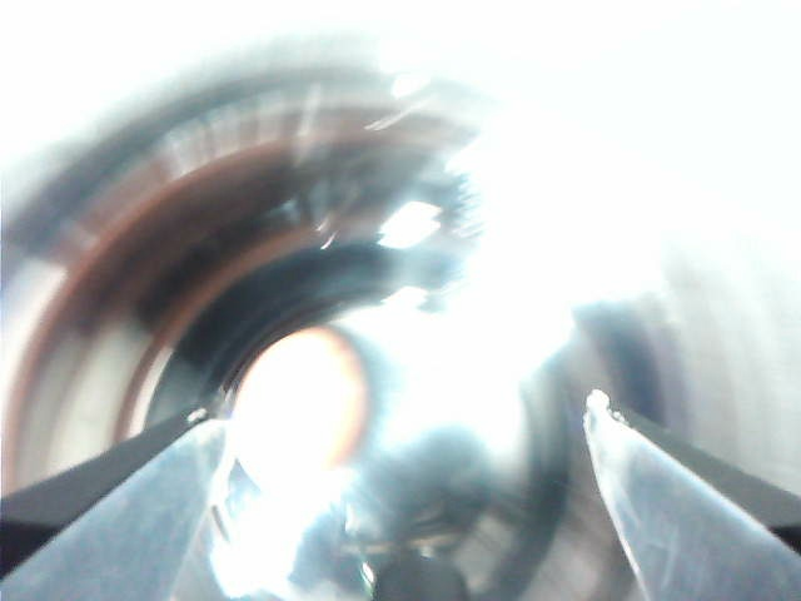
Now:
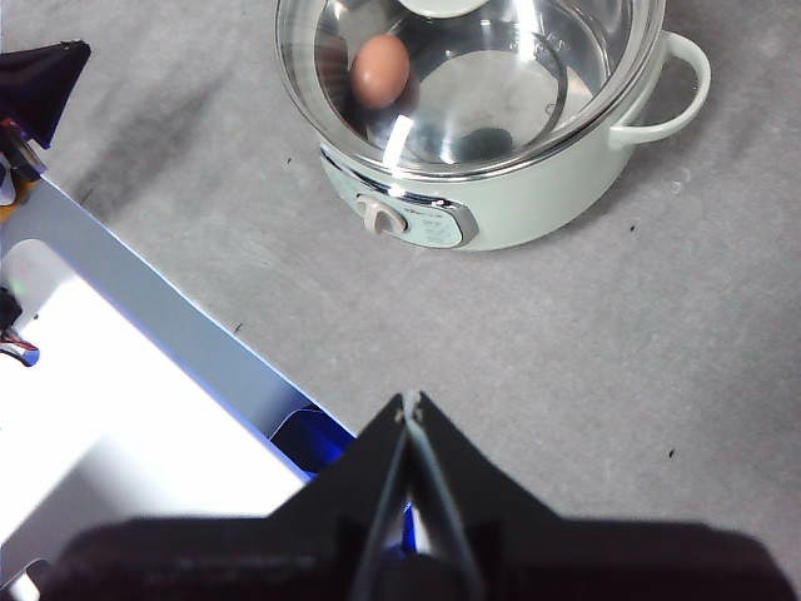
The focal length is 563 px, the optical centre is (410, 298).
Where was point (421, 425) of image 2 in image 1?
on the gripper
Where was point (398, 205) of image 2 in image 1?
out of view
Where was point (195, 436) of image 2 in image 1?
out of view
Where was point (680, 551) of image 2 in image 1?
on the gripper
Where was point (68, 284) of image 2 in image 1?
out of view
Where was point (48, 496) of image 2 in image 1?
out of view
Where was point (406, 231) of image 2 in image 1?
out of view
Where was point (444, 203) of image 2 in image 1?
out of view
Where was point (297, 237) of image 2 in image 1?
out of view
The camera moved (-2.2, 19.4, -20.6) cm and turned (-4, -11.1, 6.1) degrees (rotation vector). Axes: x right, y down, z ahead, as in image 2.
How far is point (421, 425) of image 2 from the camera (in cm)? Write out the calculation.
Match in image 1: it moves with the camera, so can't triangulate
Depth by eye ≈ 11.0 cm
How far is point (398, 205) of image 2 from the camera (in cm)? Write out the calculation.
Match in image 1: out of view, so can't triangulate
Depth by eye ≈ 36.4 cm
